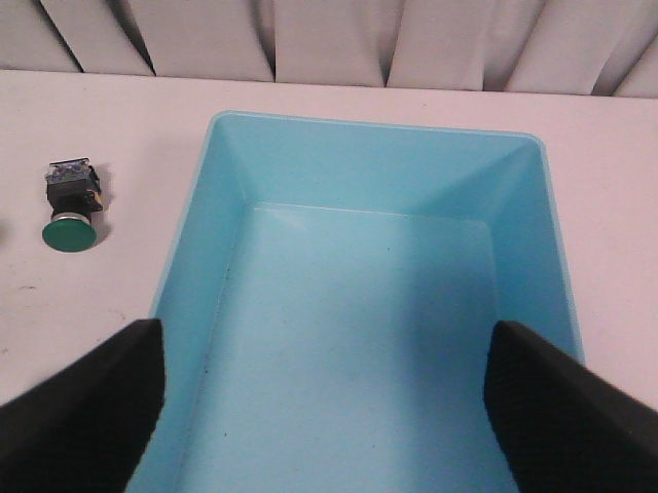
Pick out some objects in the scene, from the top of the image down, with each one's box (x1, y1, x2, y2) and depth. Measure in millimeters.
- beige curtain: [0, 0, 658, 98]; 473 mm
- blue plastic bin: [127, 112, 580, 493]; 400 mm
- green push button switch: [42, 215, 97, 252]; 412 mm

